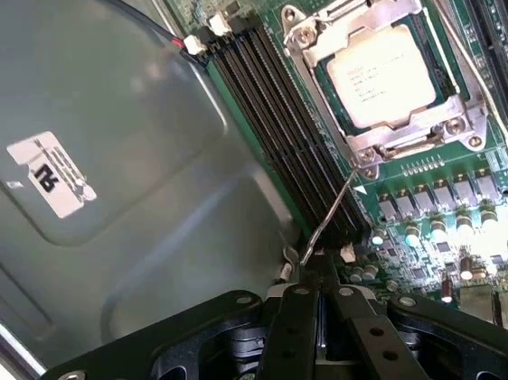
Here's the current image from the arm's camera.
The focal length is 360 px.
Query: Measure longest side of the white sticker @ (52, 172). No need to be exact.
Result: 3 cm.
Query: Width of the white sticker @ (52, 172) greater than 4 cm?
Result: No.
